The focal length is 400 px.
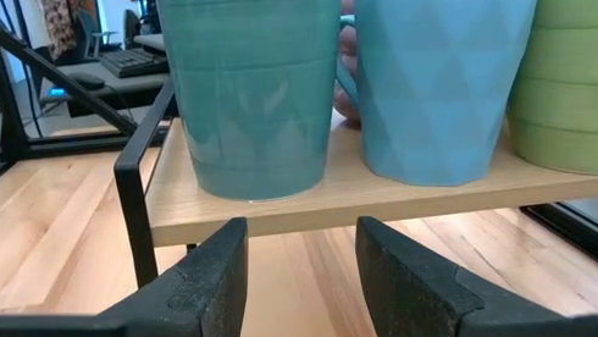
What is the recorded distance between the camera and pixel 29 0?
105.70 inches

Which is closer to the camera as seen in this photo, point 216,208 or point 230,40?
point 230,40

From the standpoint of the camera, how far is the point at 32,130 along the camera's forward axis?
32.17 inches

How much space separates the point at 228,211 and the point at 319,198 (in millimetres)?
48

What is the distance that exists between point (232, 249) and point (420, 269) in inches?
1.46

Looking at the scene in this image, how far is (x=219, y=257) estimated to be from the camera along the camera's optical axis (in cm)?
7.8

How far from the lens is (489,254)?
0.401m

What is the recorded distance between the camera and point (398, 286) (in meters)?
0.081

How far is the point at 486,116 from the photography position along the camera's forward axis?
218 mm

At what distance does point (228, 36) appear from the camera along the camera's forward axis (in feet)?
0.555

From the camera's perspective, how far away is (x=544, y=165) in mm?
248

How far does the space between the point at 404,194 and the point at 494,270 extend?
0.740 feet

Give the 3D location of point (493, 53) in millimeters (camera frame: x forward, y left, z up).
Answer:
(199, -95, 56)

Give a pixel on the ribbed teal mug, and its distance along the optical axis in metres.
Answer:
(249, 64), 0.176 metres

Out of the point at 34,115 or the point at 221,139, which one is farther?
the point at 34,115

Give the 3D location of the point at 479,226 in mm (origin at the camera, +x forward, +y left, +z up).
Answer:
(447, -195, -63)

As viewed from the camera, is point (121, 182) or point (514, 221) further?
point (514, 221)

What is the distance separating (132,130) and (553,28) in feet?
2.126
